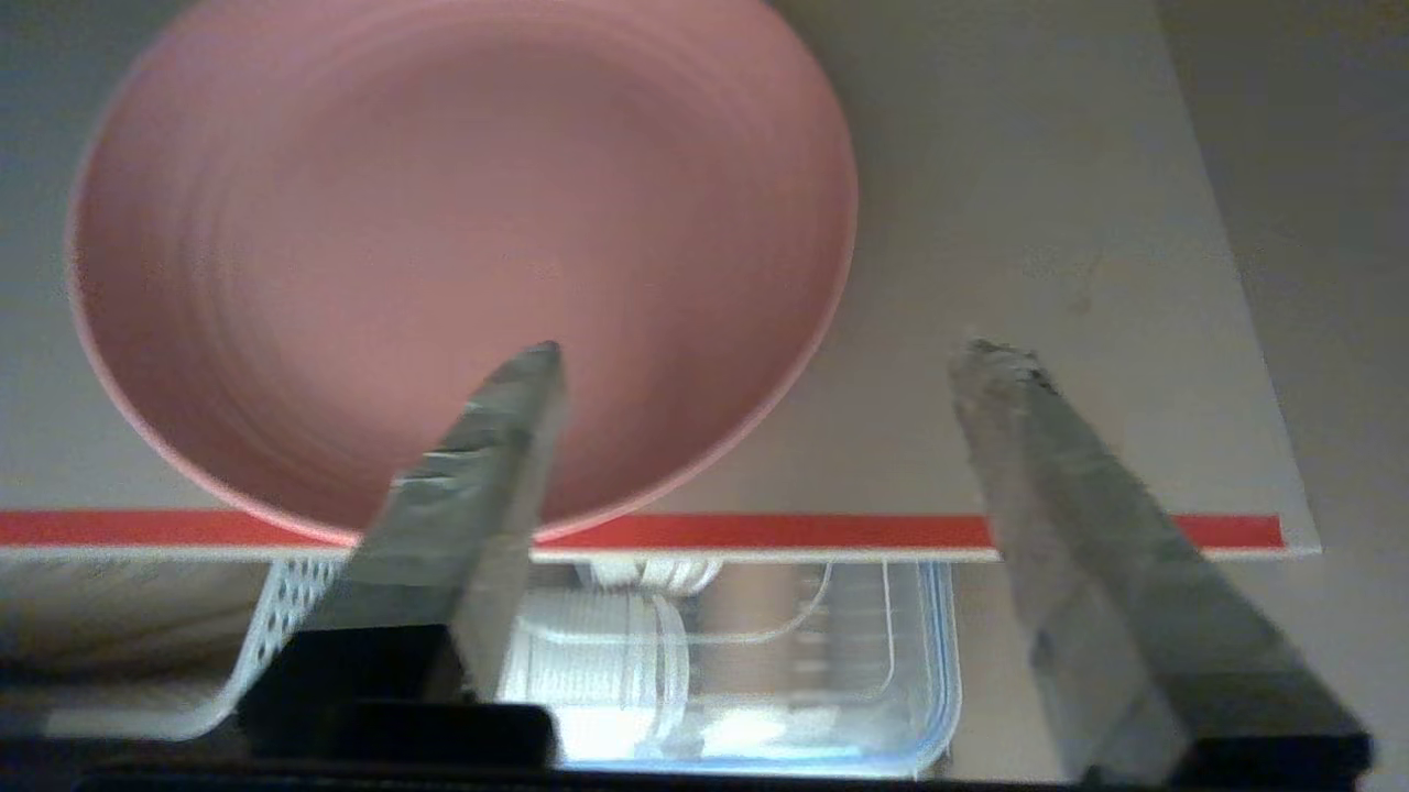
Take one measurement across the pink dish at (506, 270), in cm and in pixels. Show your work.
Actual size ≈ 19.5 cm
Edges: (72, 270), (848, 270)
Apparent size = 848 - 72 = 776 px
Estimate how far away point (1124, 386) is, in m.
0.206
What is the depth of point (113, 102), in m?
0.193
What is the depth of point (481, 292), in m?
0.209
